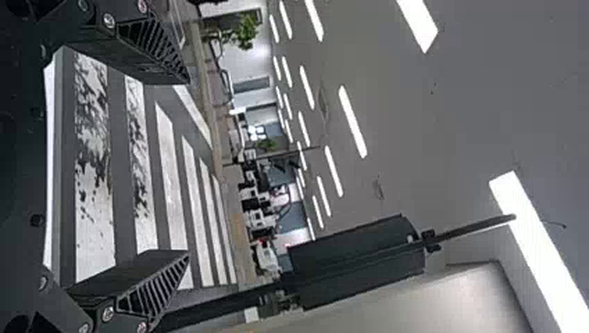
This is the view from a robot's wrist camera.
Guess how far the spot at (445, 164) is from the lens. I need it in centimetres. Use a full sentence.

Measured from the camera, the spot at (445, 164) is 275.8 centimetres away.

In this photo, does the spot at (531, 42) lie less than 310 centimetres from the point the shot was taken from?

yes

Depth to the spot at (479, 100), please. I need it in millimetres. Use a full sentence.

The camera is separated from the spot at (479, 100) by 2166 millimetres.

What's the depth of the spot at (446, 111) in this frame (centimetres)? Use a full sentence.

In this image, the depth of the spot at (446, 111) is roughly 256.6 centimetres.

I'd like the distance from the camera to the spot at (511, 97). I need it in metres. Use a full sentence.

Along the camera's viewing axis, the spot at (511, 97) is 1.887 metres out.

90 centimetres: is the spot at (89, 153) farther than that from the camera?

yes

